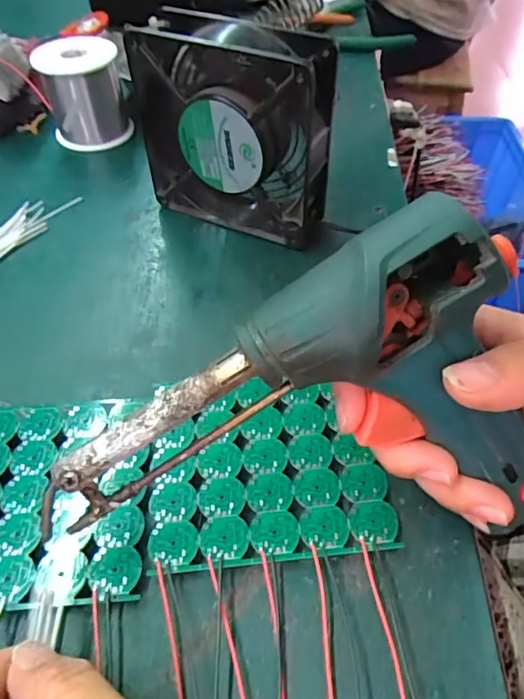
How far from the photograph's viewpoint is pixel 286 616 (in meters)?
0.207

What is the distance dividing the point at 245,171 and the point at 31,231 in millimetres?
161

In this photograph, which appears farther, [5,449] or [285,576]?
[5,449]

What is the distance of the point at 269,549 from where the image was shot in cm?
21.6

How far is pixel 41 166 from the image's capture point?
428 millimetres

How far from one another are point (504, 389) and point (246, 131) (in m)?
0.214

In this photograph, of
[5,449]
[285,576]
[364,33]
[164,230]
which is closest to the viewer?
[285,576]

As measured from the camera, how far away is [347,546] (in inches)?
8.55

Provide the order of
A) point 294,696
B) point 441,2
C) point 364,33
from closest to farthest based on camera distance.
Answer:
1. point 294,696
2. point 364,33
3. point 441,2

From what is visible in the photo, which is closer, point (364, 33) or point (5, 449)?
point (5, 449)

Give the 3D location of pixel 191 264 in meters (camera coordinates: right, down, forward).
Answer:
(-0.048, -0.058, 0.347)

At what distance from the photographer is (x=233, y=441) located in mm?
249

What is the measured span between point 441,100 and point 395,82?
0.130 meters

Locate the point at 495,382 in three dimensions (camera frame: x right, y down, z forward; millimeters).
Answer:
(77, 11, 169)

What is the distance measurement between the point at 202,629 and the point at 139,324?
0.559ft

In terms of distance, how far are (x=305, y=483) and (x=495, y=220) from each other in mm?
944

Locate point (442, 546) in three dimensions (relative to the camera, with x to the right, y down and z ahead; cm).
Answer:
(7.9, 8.6, 22.4)

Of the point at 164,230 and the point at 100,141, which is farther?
the point at 100,141

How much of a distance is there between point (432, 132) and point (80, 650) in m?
1.147

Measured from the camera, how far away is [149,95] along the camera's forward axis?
324 mm

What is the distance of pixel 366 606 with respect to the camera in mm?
208

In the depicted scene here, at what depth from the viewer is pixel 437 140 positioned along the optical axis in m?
1.098

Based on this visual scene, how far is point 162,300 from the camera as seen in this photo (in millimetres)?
321
